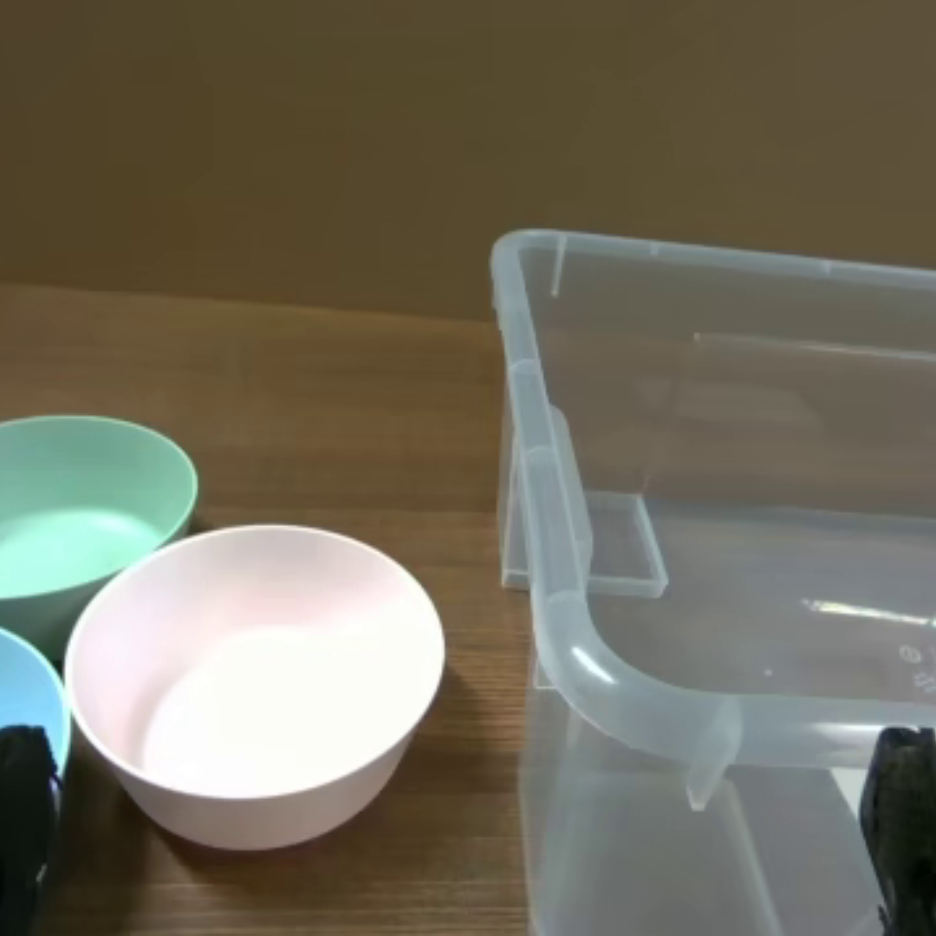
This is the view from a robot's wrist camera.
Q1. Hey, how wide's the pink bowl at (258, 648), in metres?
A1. 0.115 metres

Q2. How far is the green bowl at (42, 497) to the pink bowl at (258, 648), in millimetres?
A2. 134 millimetres

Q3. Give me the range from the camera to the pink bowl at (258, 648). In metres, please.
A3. 0.322 metres

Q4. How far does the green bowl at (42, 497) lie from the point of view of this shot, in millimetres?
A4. 376 millimetres

